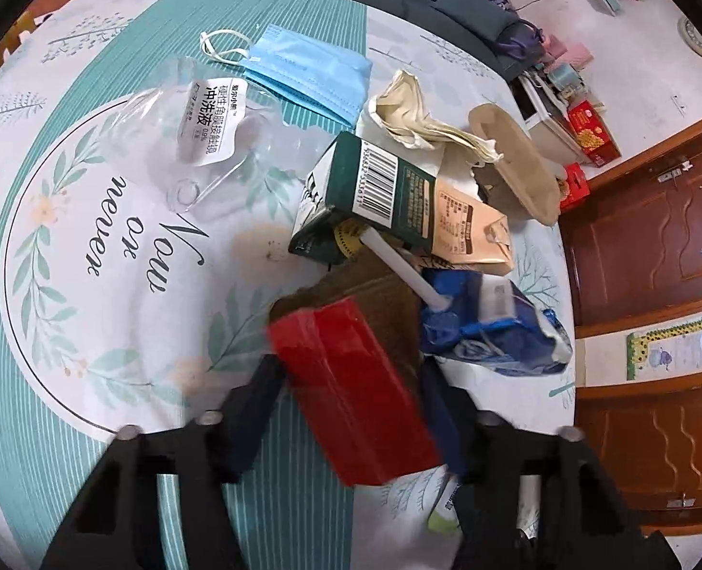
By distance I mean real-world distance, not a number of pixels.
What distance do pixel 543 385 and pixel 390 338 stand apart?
191 millimetres

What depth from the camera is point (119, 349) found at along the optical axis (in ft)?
0.323

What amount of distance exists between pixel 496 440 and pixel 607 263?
2285 millimetres

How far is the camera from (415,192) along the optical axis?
118 mm

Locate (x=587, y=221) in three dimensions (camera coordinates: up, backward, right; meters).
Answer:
(0.480, -1.655, 1.787)

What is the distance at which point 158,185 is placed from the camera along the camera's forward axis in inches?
4.73

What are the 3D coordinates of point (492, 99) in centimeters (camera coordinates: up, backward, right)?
(23.7, -28.9, 18.0)

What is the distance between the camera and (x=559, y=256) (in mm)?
254

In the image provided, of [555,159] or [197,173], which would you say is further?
[555,159]

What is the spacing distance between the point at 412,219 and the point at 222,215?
90 millimetres

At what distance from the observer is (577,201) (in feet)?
4.942

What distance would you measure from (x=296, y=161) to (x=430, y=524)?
23.7cm

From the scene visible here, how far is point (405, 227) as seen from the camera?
11.3 centimetres

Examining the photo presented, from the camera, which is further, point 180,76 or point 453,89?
point 453,89

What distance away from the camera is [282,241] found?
0.142m

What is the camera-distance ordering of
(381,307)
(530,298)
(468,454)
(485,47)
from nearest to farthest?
(468,454), (381,307), (530,298), (485,47)

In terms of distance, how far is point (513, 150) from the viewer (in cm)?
20.9

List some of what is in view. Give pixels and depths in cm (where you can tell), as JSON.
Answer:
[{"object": "white straw", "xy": [402, 267]}, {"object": "desk", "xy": [118, 316], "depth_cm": 10.1}]
